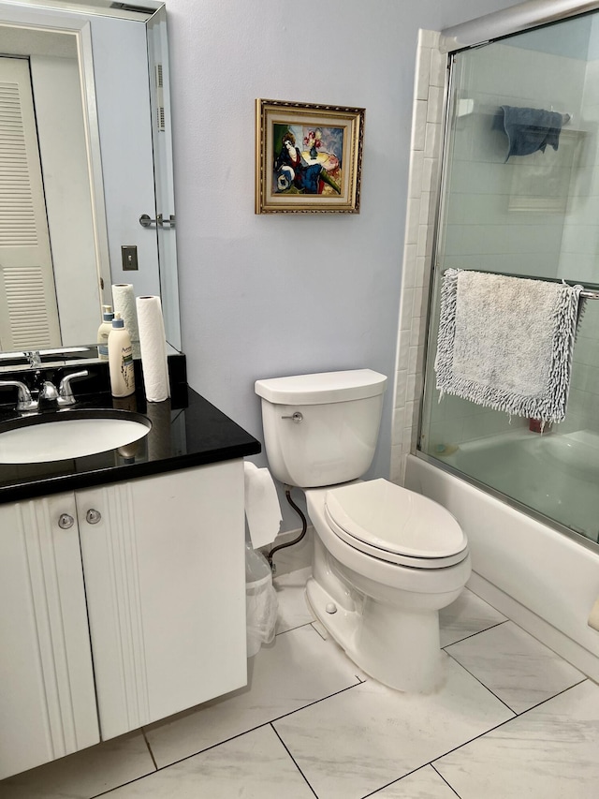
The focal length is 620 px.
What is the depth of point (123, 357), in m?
1.610
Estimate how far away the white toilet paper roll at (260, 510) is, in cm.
163.5
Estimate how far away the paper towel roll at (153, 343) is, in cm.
160.7
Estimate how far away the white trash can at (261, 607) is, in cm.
182.1
